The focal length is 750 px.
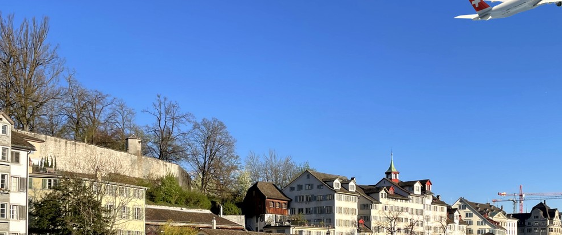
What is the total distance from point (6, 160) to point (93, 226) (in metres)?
8.88

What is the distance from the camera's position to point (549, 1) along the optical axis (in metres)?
68.3

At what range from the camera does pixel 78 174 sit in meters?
75.0

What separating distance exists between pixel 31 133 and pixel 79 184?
56.2ft

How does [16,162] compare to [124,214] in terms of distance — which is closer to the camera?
[16,162]

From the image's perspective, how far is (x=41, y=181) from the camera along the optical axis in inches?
2690

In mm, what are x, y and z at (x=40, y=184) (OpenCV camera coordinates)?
(-21515, 6036, 68138)

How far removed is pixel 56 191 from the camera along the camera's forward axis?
6646 cm

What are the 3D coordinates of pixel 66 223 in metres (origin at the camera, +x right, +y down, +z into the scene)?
(-18.09, 8.91, 64.13)

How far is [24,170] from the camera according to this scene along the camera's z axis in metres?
63.6

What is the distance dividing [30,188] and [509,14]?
4668cm

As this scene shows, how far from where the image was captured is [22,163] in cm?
6333

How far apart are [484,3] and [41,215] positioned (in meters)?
45.3

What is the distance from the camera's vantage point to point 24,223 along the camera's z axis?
62.4 metres

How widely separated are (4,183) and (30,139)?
16.0 m

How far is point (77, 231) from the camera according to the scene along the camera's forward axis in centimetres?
6376

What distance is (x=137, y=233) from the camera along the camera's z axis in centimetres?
7643

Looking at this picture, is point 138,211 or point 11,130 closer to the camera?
point 11,130

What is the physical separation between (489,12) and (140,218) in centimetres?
4005

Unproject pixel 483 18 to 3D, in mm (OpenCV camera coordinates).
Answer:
(19103, -9349, 70470)
